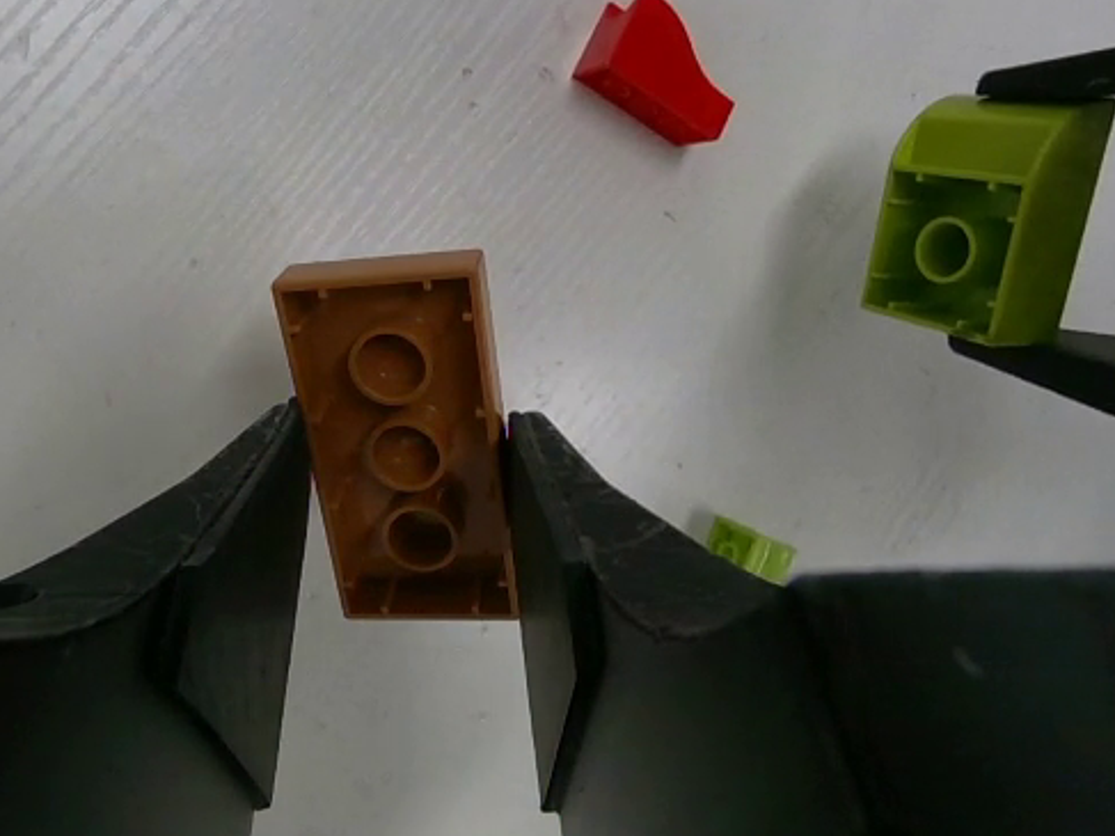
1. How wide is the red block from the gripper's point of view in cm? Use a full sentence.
A grasp on the red block requires a jaw opening of about 2 cm.
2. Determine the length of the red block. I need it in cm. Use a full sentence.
The object referred to as the red block is roughly 3 cm long.
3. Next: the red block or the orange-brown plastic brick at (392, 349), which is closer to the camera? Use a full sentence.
Depth-wise, of the red block and the orange-brown plastic brick at (392, 349), the nearer is the orange-brown plastic brick.
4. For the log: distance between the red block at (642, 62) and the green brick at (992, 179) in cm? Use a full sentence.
From the red block at (642, 62) to the green brick at (992, 179) it is 7 cm.
